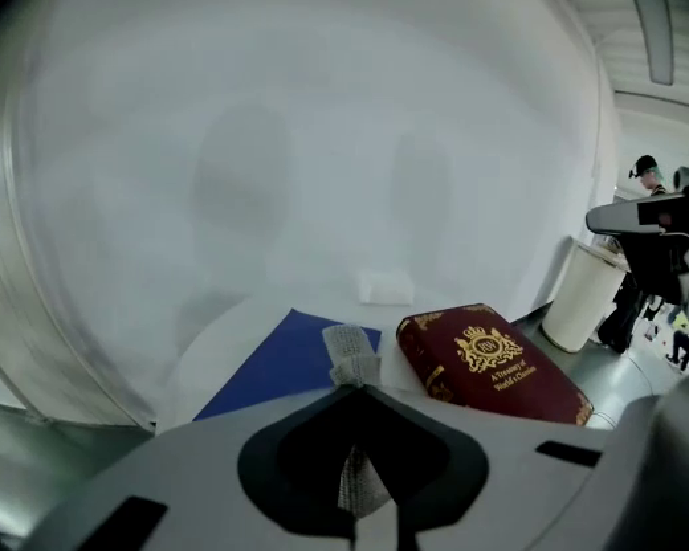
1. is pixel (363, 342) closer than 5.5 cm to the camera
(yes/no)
no
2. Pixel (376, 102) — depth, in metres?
0.382 m
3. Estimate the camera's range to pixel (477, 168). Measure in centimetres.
53.3 cm
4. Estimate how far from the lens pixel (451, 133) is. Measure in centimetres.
45.9 cm
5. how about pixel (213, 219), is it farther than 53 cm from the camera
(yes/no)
no
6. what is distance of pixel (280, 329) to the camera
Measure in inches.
11.0 in
